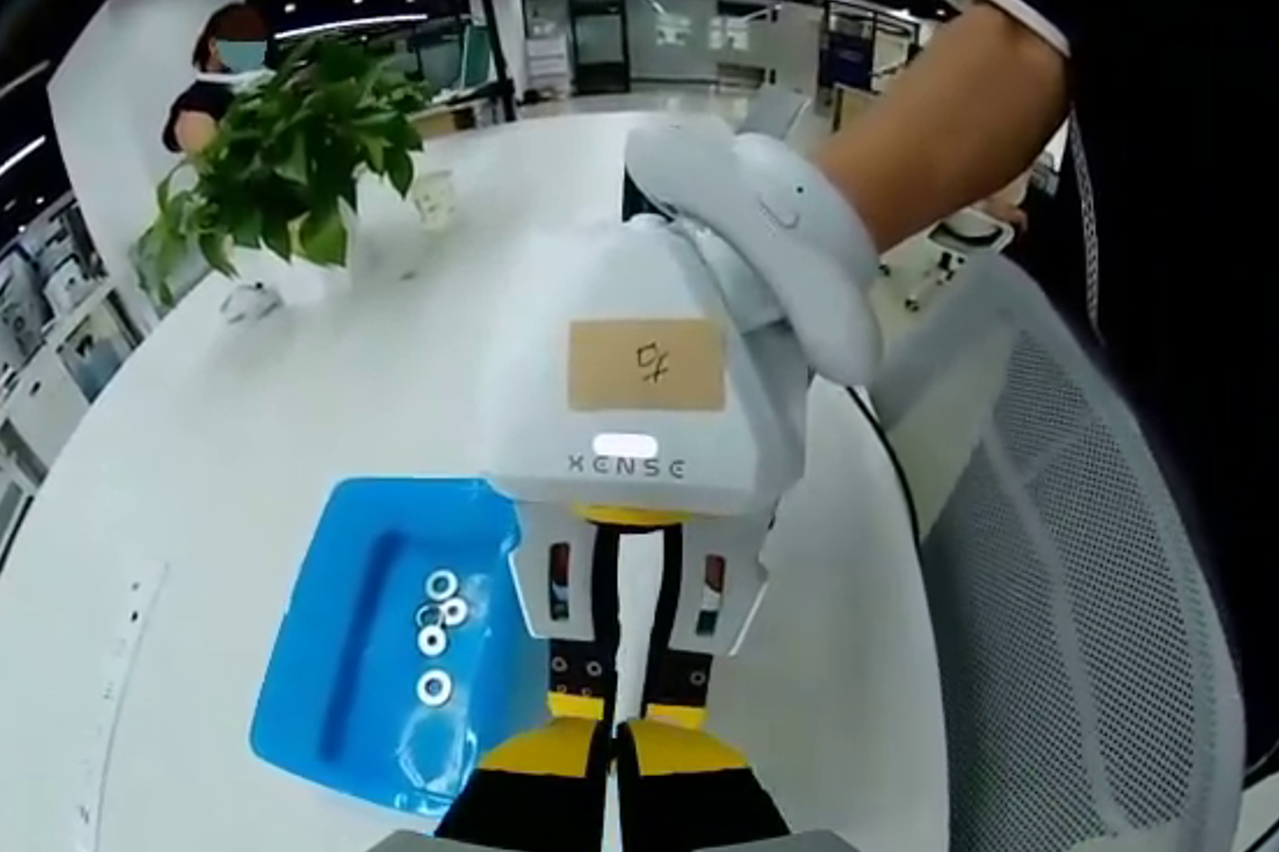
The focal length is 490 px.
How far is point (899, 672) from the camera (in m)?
0.226
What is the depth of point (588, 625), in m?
0.160
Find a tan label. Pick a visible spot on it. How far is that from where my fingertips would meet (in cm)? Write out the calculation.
Where the fingertips would meet: pixel (624, 730), depth ≈ 11.6 cm
Tan label: pixel (627, 363), depth ≈ 7.8 cm
Forward = object depth - fingertip depth = 7.8 - 11.6 = -3.8 cm
Right of the fingertips ≈ -0.1 cm
Down from the fingertips ≈ -8.1 cm
Total distance = sqrt(forward^2 + right^2 + down^2) = sqrt((-3.8)^2 + (-0.1)^2 + (-8.1)^2) = 8.9 cm
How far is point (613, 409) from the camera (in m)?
0.078
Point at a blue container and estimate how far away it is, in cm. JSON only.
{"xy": [344, 723], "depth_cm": 22.3}
